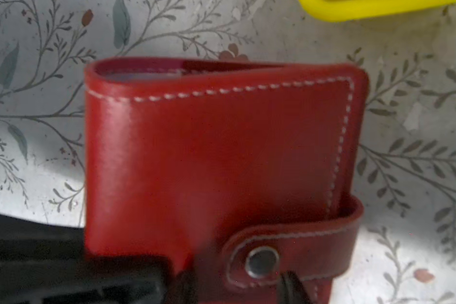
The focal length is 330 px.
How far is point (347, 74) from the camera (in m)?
0.080
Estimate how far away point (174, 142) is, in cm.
7.6
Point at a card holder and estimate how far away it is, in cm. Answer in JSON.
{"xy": [215, 162], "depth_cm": 8.0}
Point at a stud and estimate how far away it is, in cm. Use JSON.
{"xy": [260, 262], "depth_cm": 8.9}
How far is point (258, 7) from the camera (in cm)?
14.3
